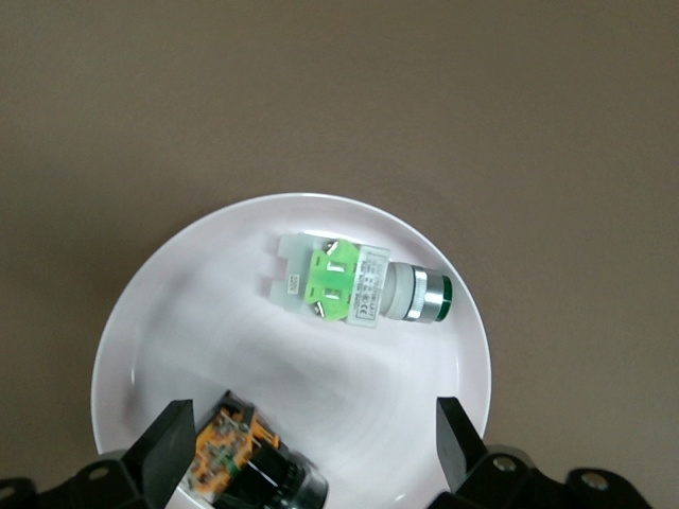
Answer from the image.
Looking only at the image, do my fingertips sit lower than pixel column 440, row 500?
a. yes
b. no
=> b. no
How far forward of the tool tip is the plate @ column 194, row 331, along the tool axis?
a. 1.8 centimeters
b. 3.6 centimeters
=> b. 3.6 centimeters
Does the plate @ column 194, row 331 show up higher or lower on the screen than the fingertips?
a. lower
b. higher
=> b. higher
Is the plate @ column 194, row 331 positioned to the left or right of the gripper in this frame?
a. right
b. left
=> b. left
